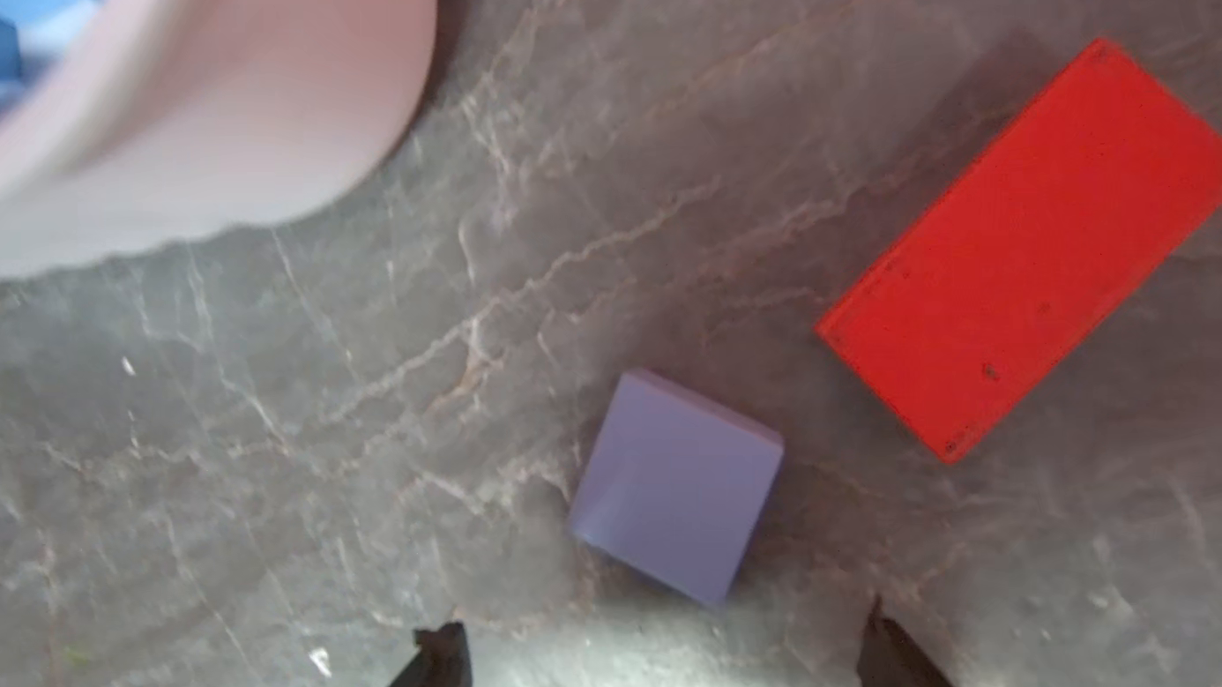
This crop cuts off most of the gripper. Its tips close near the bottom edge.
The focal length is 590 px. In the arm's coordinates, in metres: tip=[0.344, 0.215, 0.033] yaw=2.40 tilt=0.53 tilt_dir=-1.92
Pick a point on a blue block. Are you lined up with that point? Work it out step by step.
Blue block: at (679, 477)
Spot straight below the gripper: (687, 606)
Gap right in the image ~ 0.001 m
Gap up in the image ~ 0.027 m
Image right, in the arm's axes = (cos(yaw), sin(yaw)) = (cos(2.40), sin(2.40)) = (-0.737, 0.675)
Image up, in the arm's axes = (-sin(yaw), cos(yaw)) = (-0.675, -0.737)
Move = gap right * image right + gap up * image up = 0.001 * (-0.737, 0.675) + 0.027 * (-0.675, -0.737) = (-0.019, -0.019) m
Target = tip + move = (0.344, 0.215) + (-0.019, -0.019) = (0.325, 0.196) m
Distance to move = sqrt((-0.019)**2 + (-0.019)**2) = 0.027 m
Lined up (within 0.02 m)? 0.027 >= 0.02, so no
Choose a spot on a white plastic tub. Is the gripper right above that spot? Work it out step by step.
White plastic tub: at (232, 91)
Spot straight below the gripper: (687, 606)
Gap right in the image ~ -0.053 m
Gap up in the image ~ 0.079 m
Image right, in the arm's axes = (cos(yaw), sin(yaw)) = (cos(2.40), sin(2.40)) = (-0.737, 0.675)
Image up, in the arm's axes = (-sin(yaw), cos(yaw)) = (-0.675, -0.737)
Move = gap right * image right + gap up * image up = -0.053 * (-0.737, 0.675) + 0.079 * (-0.675, -0.737) = (-0.014, -0.094) m
Target = tip + move = (0.344, 0.215) + (-0.014, -0.094) = (0.330, 0.121) m
Distance to move = sqrt((-0.014)**2 + (-0.094)**2) = 0.095 m
Lined up (within 0.02 m)? 0.095 >= 0.02, so no
